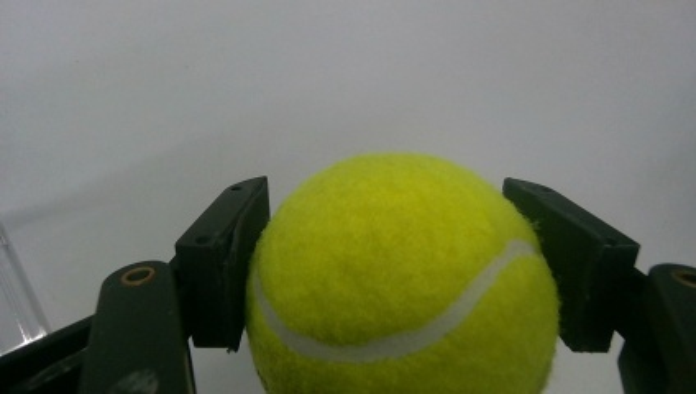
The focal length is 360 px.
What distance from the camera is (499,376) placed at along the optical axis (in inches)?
2.38

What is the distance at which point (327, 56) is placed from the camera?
8.14 inches

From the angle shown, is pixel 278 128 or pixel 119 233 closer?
pixel 119 233

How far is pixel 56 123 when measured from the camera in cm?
16.8

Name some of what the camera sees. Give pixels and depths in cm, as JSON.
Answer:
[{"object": "tennis ball", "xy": [402, 278], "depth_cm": 6.2}]

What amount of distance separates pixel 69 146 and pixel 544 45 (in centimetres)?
28.8

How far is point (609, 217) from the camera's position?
21.4 centimetres

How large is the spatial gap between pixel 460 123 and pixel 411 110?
0.03m

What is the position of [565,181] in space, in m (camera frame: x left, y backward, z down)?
(-0.132, -0.215, -0.010)

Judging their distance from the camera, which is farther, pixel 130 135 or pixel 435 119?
pixel 435 119

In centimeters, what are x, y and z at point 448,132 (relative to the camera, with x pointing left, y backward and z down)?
(-5.9, -20.9, -3.8)

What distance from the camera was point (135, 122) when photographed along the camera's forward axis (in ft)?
0.57

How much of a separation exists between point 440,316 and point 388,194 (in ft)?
0.08

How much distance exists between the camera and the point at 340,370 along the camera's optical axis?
0.201ft

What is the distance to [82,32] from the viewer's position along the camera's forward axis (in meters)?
0.18

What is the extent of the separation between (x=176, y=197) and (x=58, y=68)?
0.09m

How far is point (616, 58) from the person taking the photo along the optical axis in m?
0.25
